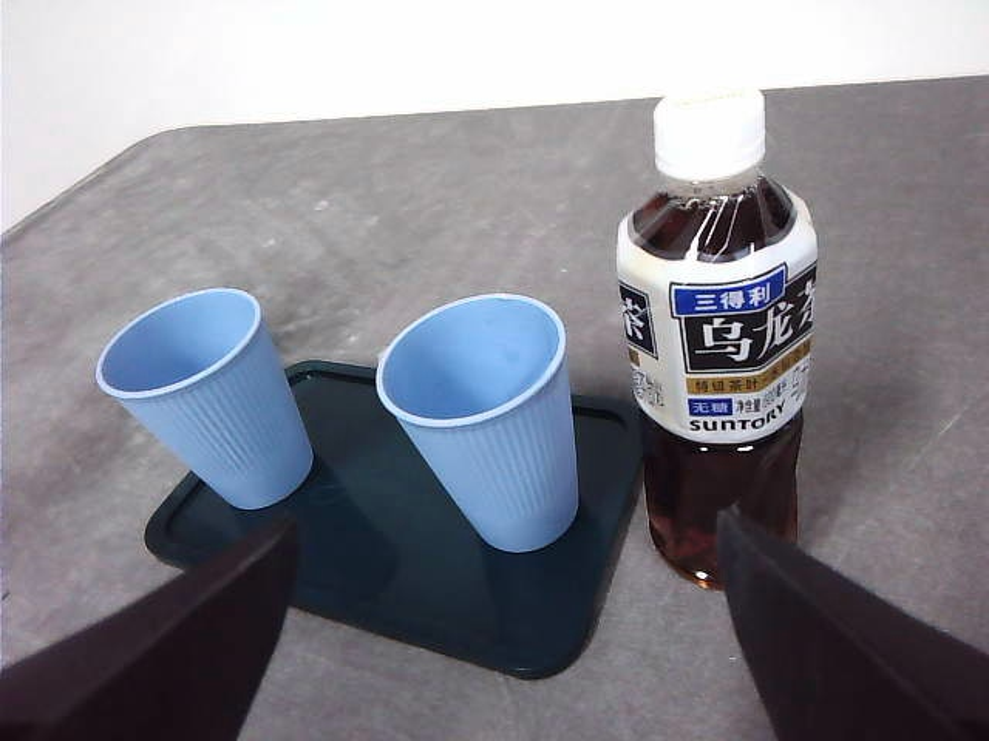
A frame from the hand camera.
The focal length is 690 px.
finger-to-bottle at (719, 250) gap (inches) = 4.7
